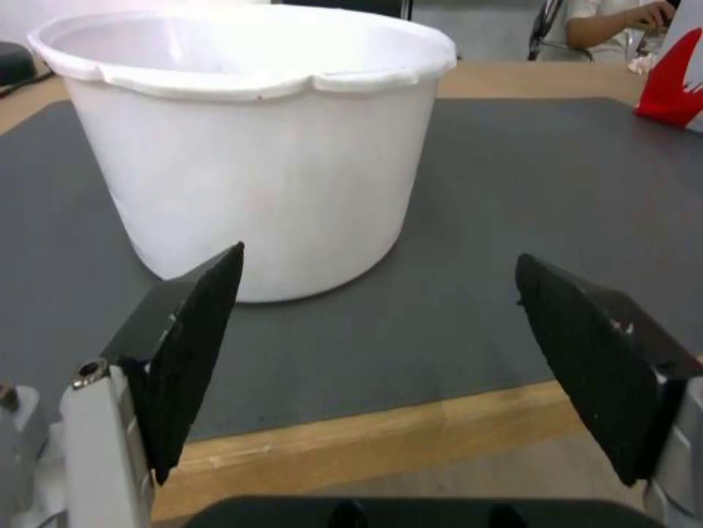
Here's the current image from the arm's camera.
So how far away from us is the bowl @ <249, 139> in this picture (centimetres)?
Looks like 14.2 cm.
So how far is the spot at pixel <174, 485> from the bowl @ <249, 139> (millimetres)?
Somewhere around 104 mm.
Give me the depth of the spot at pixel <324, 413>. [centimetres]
Looks like 15.3 cm.
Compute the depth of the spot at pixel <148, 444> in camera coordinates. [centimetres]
Roughly 7.9 cm.
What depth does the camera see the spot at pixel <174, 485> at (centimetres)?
Estimated at 13.6 cm.
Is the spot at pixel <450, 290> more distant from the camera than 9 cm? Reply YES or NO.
YES.
